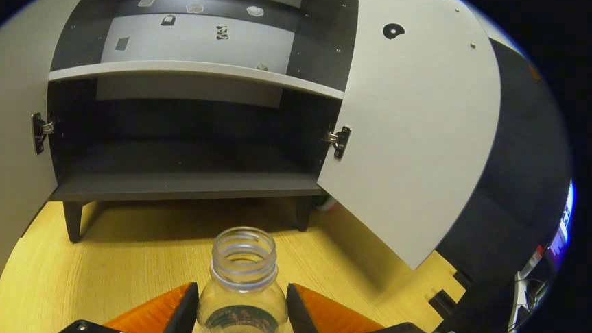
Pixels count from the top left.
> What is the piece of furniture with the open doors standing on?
It is standing on a yellow wood-look surface.
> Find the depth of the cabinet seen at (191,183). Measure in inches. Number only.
10.7
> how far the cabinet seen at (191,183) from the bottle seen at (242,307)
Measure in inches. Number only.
8.7
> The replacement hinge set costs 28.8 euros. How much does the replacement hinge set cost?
28.8 euros
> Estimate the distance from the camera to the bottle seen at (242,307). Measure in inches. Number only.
3.8
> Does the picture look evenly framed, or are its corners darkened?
The corners on the right side are dark, with a curved edge like that of a wide-angle lens.
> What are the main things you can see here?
an open cabinet, a clear bottle, orange and black gripper fingers, a yellow surface
